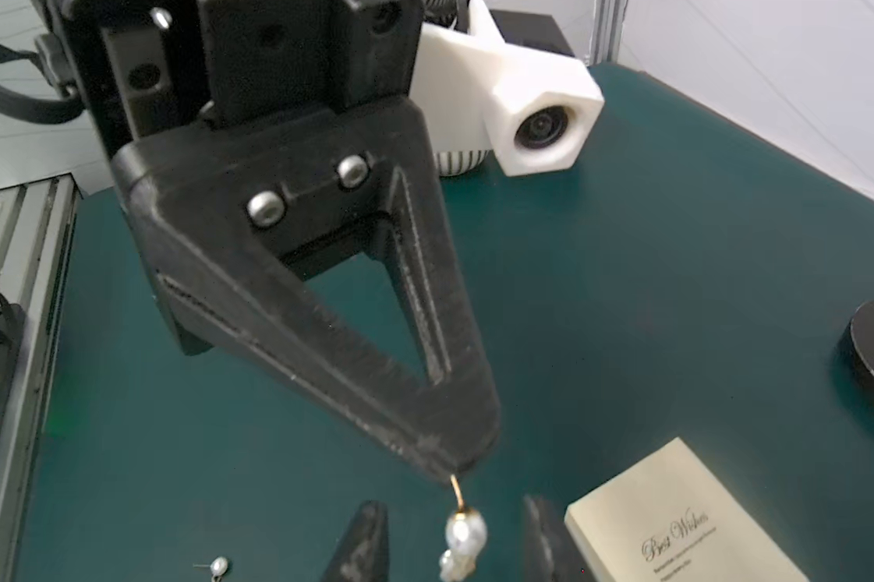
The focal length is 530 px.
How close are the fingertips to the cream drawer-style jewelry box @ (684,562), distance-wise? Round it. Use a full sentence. The gap between the jaw tips and the cream drawer-style jewelry box @ (684,562) is about 22 centimeters.
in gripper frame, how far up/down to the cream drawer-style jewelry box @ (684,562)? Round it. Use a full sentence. For the arm to point straight at the cream drawer-style jewelry box @ (684,562), its up/down shift in the gripper frame is 16 centimeters down.
